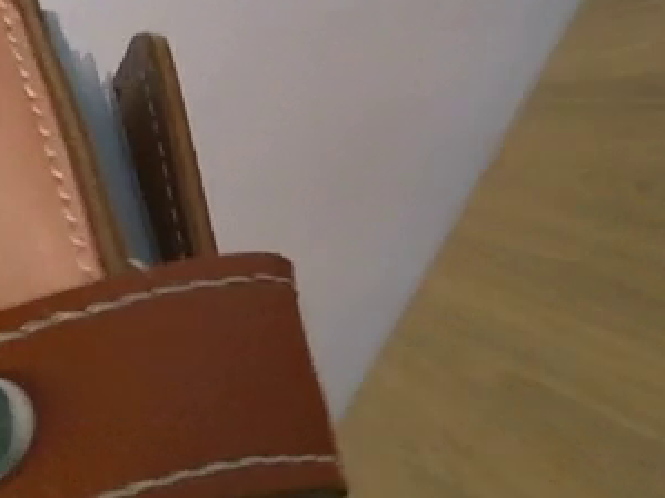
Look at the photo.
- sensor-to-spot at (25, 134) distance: 8.9 centimetres
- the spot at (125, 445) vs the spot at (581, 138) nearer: the spot at (125, 445)
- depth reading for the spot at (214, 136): 67.8 centimetres
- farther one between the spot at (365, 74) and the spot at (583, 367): the spot at (365, 74)
